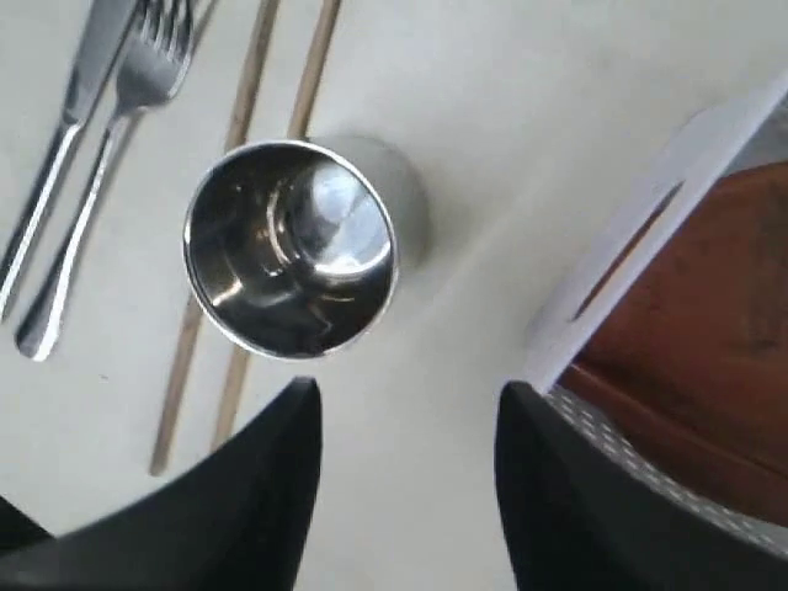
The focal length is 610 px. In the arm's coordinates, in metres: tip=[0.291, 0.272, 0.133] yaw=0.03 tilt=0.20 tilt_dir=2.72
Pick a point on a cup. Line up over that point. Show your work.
Cup: pixel (291, 245)
Spot straight below the gripper: (451, 266)
Offset right in the picture ≈ -0.068 m
Offset up in the picture ≈ 0.006 m
Picture right, in the arm's axes = (cos(yaw), sin(yaw)) = (cos(0.03), sin(0.03)) = (1.000, 0.030)
Picture up, in the arm's axes = (-sin(yaw), cos(yaw)) = (-0.030, 1.000)
Move = offset right * picture right + offset up * picture up = -0.068 * (1.000, 0.030) + 0.006 * (-0.030, 1.000) = (-0.068, 0.004) m
New position = tip + move = (0.291, 0.272) + (-0.068, 0.004) = (0.223, 0.276) m
Distance to move = sqrt((-0.068)^2 + 0.004^2) = 0.068 m
Lined up already (within 0.02 m)? 0.068 >= 0.02, so no
